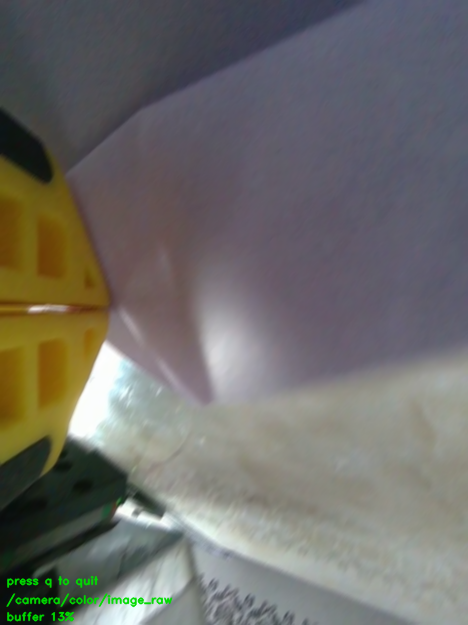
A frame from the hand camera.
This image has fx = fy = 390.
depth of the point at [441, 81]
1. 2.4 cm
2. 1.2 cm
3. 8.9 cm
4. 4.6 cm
4
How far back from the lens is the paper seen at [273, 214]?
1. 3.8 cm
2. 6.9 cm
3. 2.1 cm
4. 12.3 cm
2
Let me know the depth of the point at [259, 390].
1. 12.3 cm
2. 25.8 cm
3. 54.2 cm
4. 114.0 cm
1
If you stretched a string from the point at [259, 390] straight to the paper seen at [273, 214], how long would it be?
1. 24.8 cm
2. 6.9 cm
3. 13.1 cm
2
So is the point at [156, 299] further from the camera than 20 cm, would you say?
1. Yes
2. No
2
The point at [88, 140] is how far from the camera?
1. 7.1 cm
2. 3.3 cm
1
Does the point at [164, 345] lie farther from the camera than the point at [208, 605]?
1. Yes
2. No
2
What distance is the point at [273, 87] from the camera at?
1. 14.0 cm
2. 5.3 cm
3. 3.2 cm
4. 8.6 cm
2
